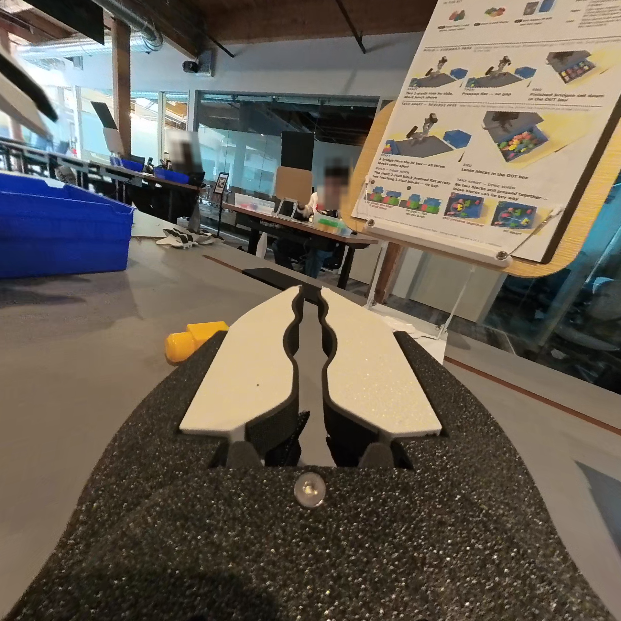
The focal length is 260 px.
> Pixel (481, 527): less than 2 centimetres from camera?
no
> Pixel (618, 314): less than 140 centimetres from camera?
no
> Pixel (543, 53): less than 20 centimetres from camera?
no
